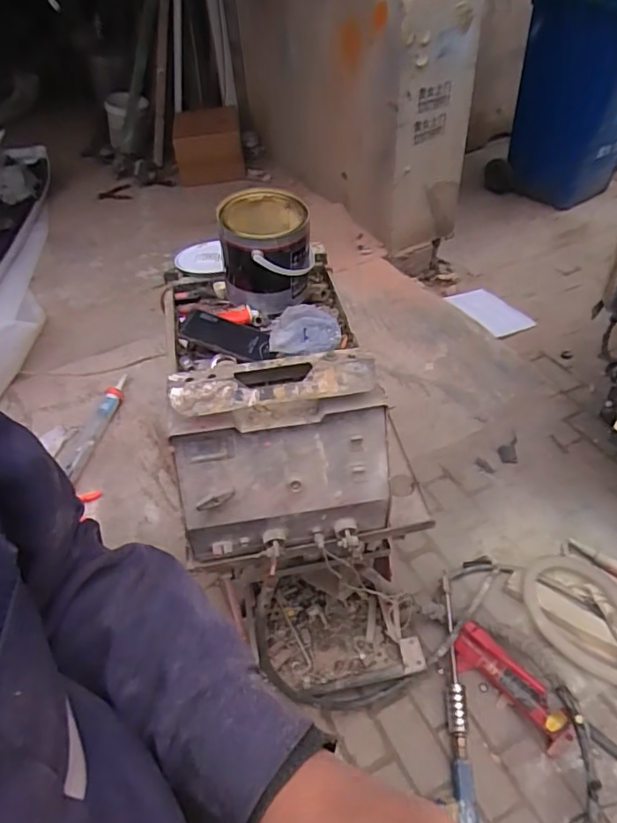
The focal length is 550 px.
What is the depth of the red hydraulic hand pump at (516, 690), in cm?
127.4
